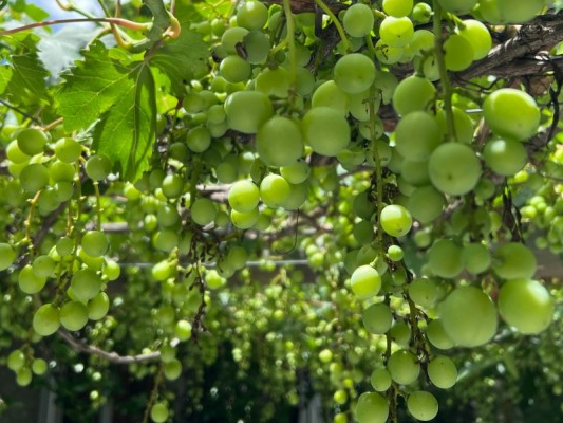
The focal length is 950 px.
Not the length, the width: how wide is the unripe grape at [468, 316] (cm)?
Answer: 1.4
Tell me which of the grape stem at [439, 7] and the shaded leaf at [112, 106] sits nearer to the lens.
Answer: grape stem
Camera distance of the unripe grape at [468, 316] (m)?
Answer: 0.219
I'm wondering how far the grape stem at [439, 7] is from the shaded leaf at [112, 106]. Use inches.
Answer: 8.8
